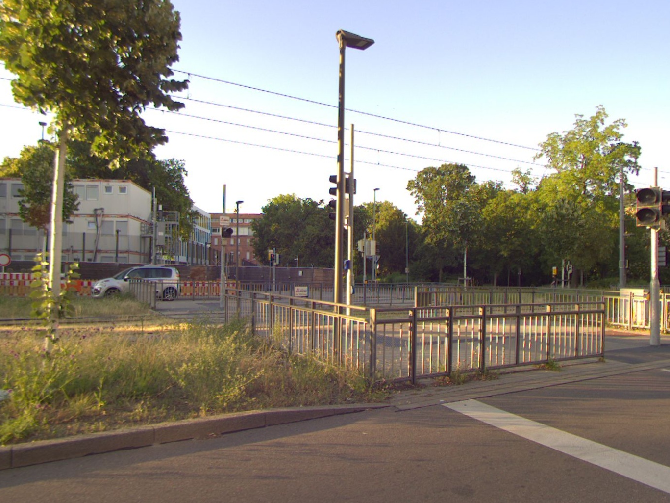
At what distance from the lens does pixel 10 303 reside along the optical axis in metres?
14.3

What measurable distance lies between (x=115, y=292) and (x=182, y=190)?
50082 mm

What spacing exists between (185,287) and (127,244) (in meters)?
19.0

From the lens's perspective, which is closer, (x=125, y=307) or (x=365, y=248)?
(x=125, y=307)

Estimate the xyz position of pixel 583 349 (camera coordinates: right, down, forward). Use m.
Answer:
(4.41, 1.69, 8.85)

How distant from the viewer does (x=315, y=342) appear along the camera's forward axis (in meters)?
7.66

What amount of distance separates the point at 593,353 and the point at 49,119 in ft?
28.2

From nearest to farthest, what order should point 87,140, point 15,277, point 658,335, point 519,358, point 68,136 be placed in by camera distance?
point 87,140, point 68,136, point 519,358, point 658,335, point 15,277

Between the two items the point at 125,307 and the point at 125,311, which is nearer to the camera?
the point at 125,311

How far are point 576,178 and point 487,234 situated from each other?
42.0 feet

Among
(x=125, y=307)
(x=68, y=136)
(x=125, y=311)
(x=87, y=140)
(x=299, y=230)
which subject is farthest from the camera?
(x=299, y=230)

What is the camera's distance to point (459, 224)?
27.4m

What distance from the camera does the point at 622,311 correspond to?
44.7ft

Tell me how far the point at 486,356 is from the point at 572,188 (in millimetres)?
59410

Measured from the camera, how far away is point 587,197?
64.5m

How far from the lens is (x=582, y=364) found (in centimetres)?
747

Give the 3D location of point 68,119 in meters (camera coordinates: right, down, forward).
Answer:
(-3.13, -1.48, 5.50)

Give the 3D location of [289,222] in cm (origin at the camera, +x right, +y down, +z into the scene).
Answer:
(-625, -379, 6584)

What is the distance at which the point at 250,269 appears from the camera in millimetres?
43990

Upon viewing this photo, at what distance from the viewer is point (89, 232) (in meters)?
38.3

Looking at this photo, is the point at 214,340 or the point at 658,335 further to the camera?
the point at 658,335

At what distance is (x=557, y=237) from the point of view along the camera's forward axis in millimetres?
32332

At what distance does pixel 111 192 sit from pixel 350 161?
33387 mm
